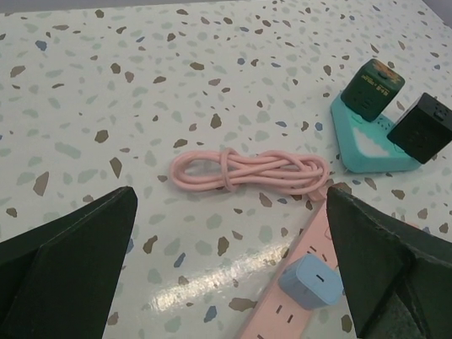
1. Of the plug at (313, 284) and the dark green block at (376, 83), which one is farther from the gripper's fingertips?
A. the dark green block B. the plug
A
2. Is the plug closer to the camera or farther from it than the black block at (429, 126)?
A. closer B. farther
A
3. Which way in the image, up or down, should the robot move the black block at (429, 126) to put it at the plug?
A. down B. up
A
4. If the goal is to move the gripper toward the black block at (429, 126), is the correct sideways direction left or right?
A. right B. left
A
